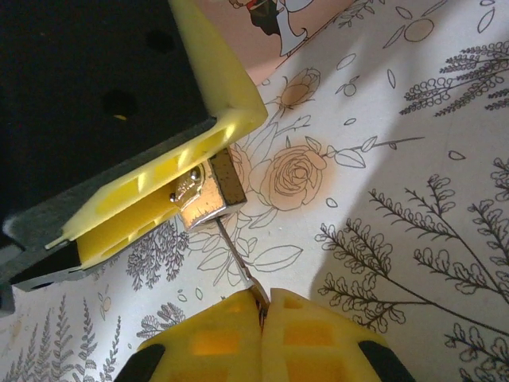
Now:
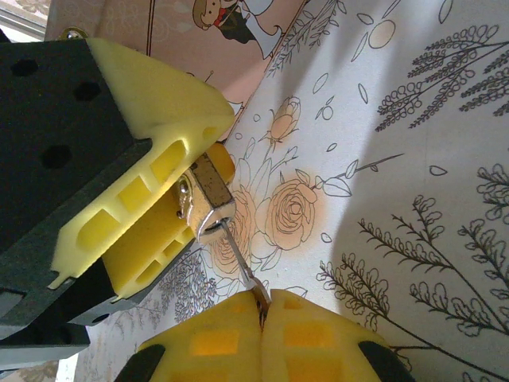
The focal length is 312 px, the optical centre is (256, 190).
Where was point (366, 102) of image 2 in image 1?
[393, 87]
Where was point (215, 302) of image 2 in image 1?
[185, 256]
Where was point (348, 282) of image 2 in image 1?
[350, 244]
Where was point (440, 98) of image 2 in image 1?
[468, 95]
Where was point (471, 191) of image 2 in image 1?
[485, 176]
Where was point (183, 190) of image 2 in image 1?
moved
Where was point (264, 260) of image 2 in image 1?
[254, 218]
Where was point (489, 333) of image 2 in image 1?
[483, 292]
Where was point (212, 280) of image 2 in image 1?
[184, 234]
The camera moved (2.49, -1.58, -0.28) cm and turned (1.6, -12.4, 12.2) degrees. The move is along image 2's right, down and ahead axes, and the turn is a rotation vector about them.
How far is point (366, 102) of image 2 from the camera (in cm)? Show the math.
Same point in image 1: (393, 87)
Lens distortion: small
Corrected for the turn = (393, 87) rotated by (-1.6, 12.4, -12.2) degrees = (452, 48)
Shift in x = 452 - 366 = 86 px
Pixels from centre = 452 - 256 = 196 px
Depth = (focal length * move right - pixels from centre * move ahead) / shift = (312 * 2.49 - 196 * (-0.28)) / 86 = (776.88 - (-54.88)) / 86 = 831.76 / 86 = 9.7 cm
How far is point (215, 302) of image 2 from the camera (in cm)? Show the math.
Same point in image 1: (185, 256)
Lens distortion: small
Corrected for the turn = (185, 256) rotated by (-1.6, 12.4, -12.2) degrees = (269, 270)
Shift in x = 269 - 215 = 54 px
Pixels from centre = 269 - 256 = 13 px
Depth = (focal length * move right - pixels from centre * move ahead) / shift = (312 * 2.49 - 13 * (-0.28)) / 54 = (776.88 - (-3.64)) / 54 = 780.52 / 54 = 14.5 cm
